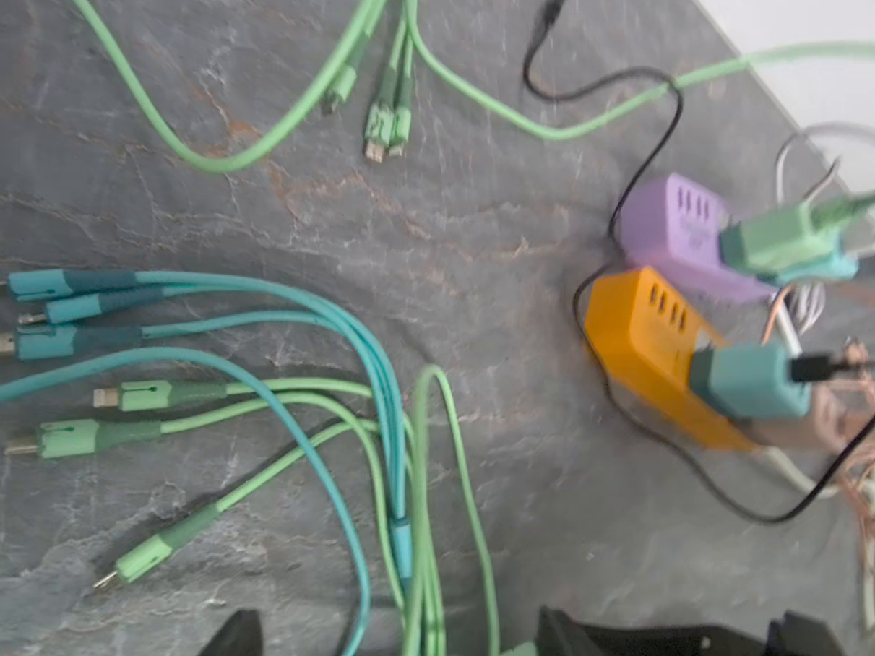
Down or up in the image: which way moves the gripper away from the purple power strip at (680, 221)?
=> Down
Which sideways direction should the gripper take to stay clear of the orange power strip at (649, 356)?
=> Left
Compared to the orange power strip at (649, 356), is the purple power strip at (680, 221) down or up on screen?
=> Up
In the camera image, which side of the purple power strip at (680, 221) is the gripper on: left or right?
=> Left
